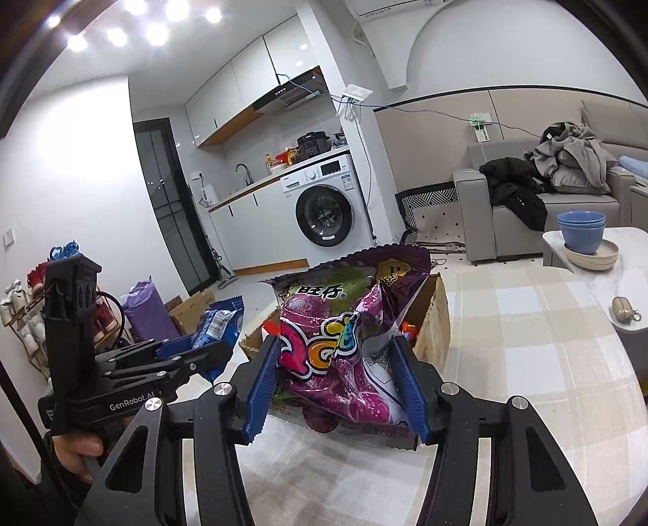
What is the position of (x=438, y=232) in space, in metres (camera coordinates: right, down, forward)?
(1.171, -0.545, 2.649)

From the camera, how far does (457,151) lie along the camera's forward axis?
220.8cm

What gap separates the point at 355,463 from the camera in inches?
8.29

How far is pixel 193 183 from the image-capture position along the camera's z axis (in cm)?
270.0

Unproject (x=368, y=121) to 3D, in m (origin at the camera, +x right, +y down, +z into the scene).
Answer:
(0.339, -1.647, 2.191)

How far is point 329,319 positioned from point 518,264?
83.55 inches

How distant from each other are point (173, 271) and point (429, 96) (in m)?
3.104

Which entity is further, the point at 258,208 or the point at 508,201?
the point at 258,208

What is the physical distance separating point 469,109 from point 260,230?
9.219 ft

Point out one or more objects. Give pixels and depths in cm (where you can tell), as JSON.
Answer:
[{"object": "box", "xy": [435, 323]}, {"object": "purple bag", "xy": [344, 331], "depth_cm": 10.8}, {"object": "pack", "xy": [219, 323]}]

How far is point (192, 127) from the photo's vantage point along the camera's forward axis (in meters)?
2.556

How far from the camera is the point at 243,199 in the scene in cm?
276.5

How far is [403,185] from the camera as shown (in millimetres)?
2665

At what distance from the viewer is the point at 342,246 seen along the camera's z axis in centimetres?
262.9

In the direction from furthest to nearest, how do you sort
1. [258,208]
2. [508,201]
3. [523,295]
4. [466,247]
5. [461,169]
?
[258,208] > [461,169] > [466,247] > [508,201] > [523,295]

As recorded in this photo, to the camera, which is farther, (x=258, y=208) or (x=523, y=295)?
(x=258, y=208)

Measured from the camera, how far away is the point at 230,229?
119.58 inches

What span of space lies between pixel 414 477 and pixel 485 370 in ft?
0.543
